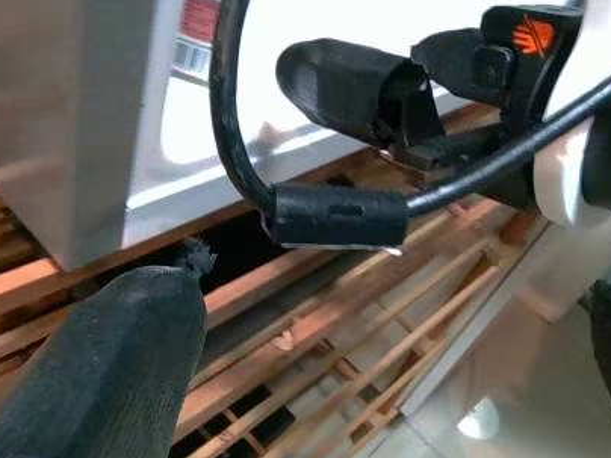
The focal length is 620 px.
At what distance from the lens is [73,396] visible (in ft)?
0.204

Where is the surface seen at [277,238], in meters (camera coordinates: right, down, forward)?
(-0.007, 0.003, 0.161)

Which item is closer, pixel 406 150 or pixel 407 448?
pixel 406 150

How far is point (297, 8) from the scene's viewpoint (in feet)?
1.083

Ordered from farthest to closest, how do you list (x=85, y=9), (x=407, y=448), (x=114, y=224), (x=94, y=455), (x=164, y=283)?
(x=407, y=448)
(x=114, y=224)
(x=85, y=9)
(x=164, y=283)
(x=94, y=455)

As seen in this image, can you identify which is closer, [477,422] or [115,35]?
[115,35]

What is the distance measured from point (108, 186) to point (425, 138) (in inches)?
3.99

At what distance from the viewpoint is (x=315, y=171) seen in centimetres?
27.9

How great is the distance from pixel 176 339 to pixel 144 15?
10.0 cm

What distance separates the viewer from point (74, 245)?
0.209 meters

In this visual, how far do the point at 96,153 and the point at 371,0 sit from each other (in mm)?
247

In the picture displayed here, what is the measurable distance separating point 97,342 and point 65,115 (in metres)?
0.115

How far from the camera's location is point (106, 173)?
0.638ft

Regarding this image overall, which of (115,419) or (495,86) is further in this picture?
(495,86)

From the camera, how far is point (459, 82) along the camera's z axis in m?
0.210

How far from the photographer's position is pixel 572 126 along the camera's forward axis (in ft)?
0.505

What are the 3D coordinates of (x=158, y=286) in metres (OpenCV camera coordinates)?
(-0.020, 0.008, 0.086)

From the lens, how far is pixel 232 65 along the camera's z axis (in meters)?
0.160

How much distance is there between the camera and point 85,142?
17.9cm

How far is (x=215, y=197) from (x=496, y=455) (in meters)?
0.844

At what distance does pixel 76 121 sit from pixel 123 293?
0.105m

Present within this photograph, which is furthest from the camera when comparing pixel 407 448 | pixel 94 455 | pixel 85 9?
pixel 407 448

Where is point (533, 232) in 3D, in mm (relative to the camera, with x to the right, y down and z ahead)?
(220, 3, 583)
